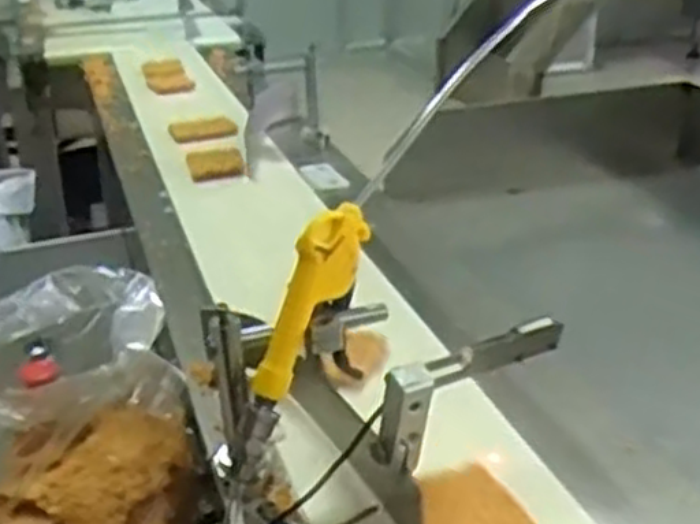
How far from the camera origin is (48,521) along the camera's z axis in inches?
26.81

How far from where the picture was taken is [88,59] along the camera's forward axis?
1.824 m

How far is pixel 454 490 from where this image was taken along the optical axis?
61.4 cm

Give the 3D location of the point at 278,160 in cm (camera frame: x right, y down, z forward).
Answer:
(-9.2, -12.9, 125.3)

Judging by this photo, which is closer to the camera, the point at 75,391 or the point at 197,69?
the point at 75,391

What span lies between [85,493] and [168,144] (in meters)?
0.763

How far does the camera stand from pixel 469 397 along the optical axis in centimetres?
67.6

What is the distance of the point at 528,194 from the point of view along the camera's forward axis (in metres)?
1.179

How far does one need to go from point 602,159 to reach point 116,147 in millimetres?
661

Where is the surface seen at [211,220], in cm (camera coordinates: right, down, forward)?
(-15.7, -4.6, 110.7)

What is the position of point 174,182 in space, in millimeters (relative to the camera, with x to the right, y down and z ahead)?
(-216, -97, 1203)

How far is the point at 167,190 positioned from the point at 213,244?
17.3 cm

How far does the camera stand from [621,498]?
61.9 cm

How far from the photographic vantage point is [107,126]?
1.472 m

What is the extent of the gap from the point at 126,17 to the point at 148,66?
1.789ft

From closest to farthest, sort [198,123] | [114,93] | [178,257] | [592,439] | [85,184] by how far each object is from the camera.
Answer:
[592,439] → [178,257] → [198,123] → [114,93] → [85,184]

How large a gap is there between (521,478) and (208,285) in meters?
0.414

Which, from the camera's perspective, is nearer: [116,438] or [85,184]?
[116,438]

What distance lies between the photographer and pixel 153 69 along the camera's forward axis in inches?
68.15

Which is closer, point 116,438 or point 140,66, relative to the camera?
point 116,438

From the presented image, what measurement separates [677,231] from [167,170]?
0.616 m

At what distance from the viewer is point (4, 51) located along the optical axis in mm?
2663

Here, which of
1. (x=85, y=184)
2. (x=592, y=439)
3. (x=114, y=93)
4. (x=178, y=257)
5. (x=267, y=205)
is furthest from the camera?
(x=85, y=184)
